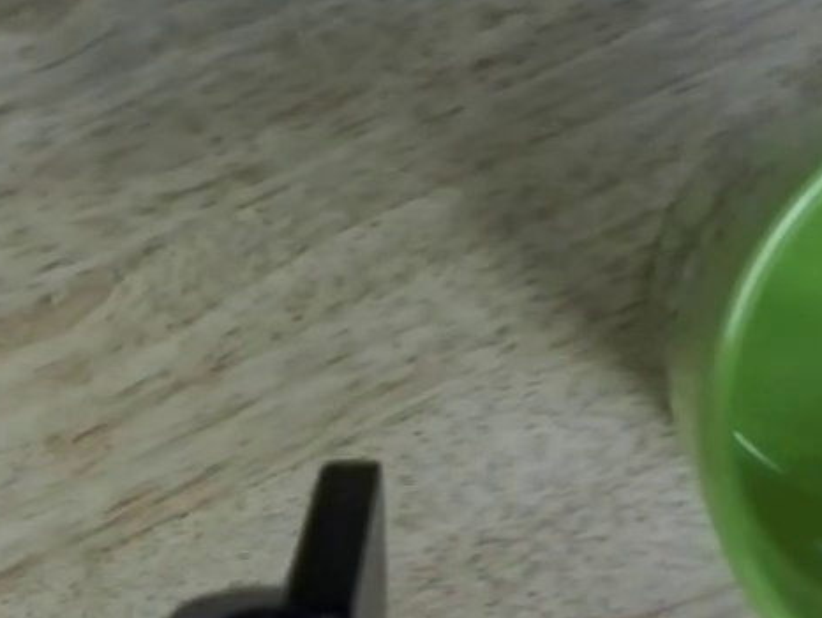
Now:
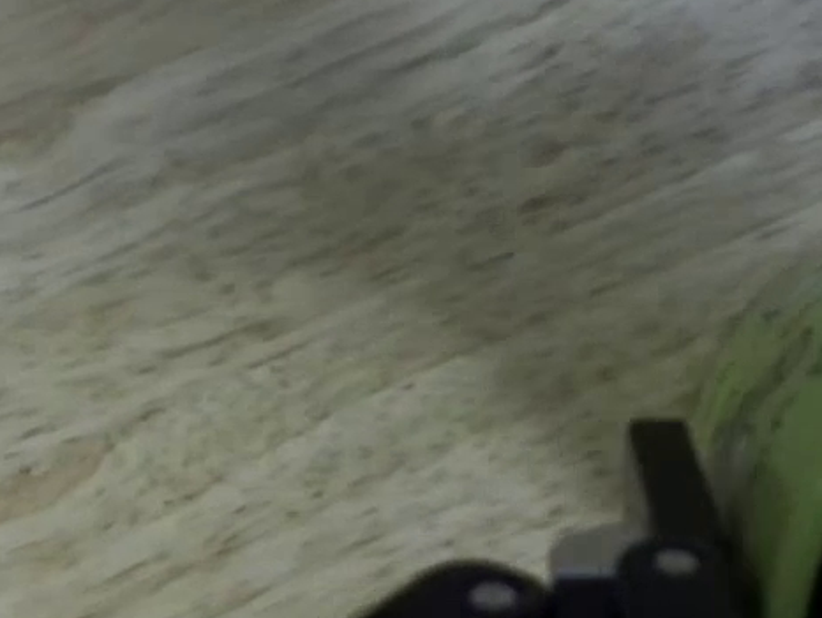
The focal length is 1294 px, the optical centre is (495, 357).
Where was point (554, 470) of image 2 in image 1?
[501, 295]
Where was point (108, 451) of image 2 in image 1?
[116, 282]
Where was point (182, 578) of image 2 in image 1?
[181, 392]
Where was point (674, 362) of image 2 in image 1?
[602, 201]
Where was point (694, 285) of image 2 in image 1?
[617, 134]
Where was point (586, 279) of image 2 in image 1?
[525, 130]
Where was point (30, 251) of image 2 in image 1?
[46, 107]
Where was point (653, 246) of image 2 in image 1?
[583, 100]
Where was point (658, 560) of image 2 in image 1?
on the gripper
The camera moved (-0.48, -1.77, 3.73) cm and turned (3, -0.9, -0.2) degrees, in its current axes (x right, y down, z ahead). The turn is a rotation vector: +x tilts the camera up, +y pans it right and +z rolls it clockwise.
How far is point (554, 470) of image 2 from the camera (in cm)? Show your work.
In image 1: (501, 295)
Lens distortion: small
Corrected for the turn = (501, 295) rotated by (-3, 0.9, 0.2) degrees = (521, 363)
Disparity in y = 363 - 470 = -107 px
Pixels from centre = 363 - 357 = 6 px
Depth = (focal length * move down - pixels from centre * move ahead) / disparity = (1294 * (-1.77) - 6 * 3.73) / (-107) = (-2290.38 - 22.38) / (-107) = -2312.76 / (-107) = 21.6 cm
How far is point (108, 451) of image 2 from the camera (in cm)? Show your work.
In image 1: (116, 282)
Lens distortion: small
Corrected for the turn = (116, 282) rotated by (-3, 0.9, 0.2) degrees = (139, 349)
Disparity in y = 349 - 451 = -102 px
Pixels from centre = 349 - 357 = -8 px
Depth = (focal length * move down - pixels from centre * move ahead) / disparity = (1294 * (-1.77) - (-8) * 3.73) / (-102) = (-2290.38 - (-29.84)) / (-102) = -2260.54 / (-102) = 22.2 cm
